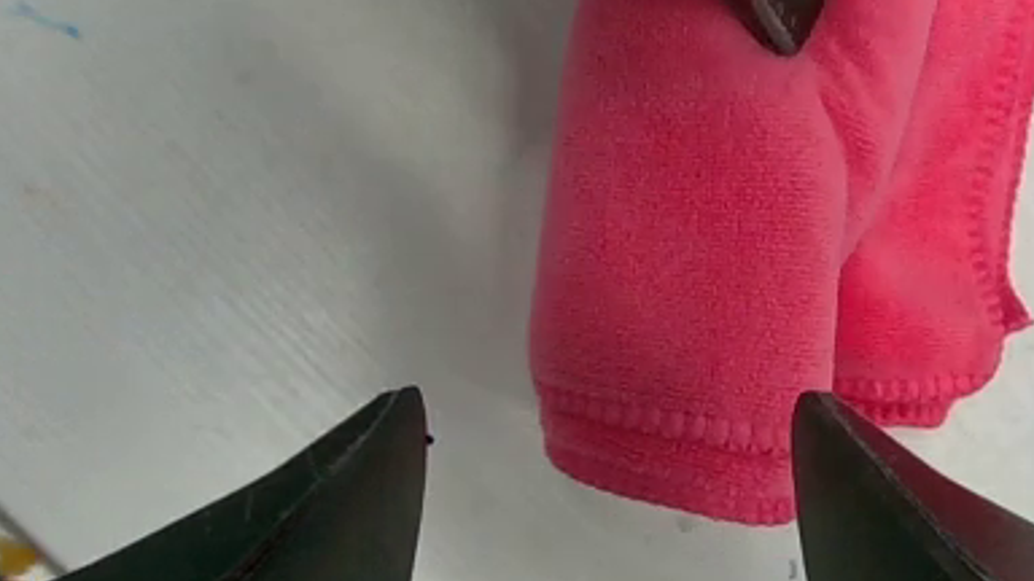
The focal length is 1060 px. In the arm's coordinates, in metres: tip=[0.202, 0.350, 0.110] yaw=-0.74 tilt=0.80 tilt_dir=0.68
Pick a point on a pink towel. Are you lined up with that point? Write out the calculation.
Pink towel: pixel (771, 232)
Where the gripper would land if lowered vertically: (572, 368)
Error right in the image: about 0.034 m
Error up in the image: about 0.025 m
Image right, in the arm's axes = (cos(yaw), sin(yaw)) = (cos(-0.74), sin(-0.74)) = (0.738, -0.674)
Image up, in the arm's axes = (-sin(yaw), cos(yaw)) = (0.674, 0.738)
Move = error right * image right + error up * image up = 0.034 * (0.738, -0.674) + 0.025 * (0.674, 0.738) = (0.042, -0.004) m
New position = tip + move = (0.202, 0.350) + (0.042, -0.004) = (0.244, 0.346) m
Distance to move = sqrt(0.042^2 + (-0.004)^2) = 0.042 m
Lined up (within 0.02 m)? 0.042 >= 0.02, so no
